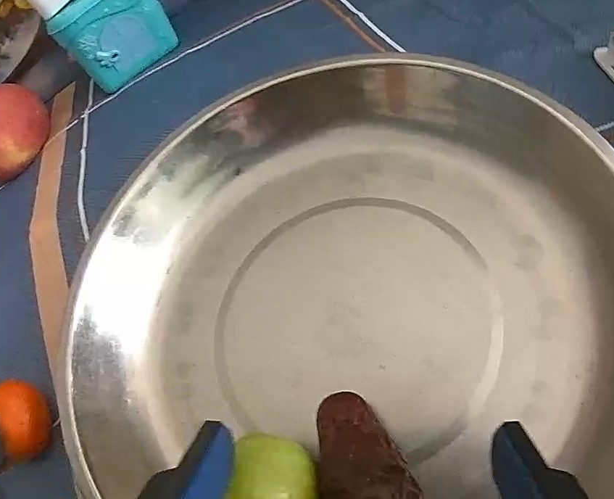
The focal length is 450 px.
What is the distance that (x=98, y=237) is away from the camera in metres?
0.182

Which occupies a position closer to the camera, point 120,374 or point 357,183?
point 120,374

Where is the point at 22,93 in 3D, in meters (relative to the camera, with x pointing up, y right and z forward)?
(0.127, -0.221, 0.278)

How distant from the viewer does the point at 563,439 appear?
0.117m

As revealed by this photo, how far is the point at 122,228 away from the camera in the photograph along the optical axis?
0.187 m

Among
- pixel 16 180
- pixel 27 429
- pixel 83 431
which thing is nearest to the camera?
pixel 83 431

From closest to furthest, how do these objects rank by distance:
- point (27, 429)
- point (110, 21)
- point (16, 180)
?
point (27, 429) < point (110, 21) < point (16, 180)

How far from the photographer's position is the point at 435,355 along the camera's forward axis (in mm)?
148

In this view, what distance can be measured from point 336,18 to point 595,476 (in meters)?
0.282

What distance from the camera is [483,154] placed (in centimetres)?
17.3

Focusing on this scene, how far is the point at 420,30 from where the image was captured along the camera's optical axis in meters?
0.236

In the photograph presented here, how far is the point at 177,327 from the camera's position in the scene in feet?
0.601

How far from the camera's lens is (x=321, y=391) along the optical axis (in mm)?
154

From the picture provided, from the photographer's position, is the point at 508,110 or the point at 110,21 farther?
the point at 110,21

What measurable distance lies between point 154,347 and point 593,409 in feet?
0.564

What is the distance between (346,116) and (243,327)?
0.104m

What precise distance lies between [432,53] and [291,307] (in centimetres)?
15.9

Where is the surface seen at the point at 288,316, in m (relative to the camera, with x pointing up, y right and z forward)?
(-0.026, -0.007, 0.172)

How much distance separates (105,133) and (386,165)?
191 millimetres

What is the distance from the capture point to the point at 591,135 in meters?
0.136

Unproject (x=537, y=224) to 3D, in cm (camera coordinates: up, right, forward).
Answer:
(1.2, 8.8, 15.5)

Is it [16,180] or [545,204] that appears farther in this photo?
[16,180]

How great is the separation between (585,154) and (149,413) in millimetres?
196
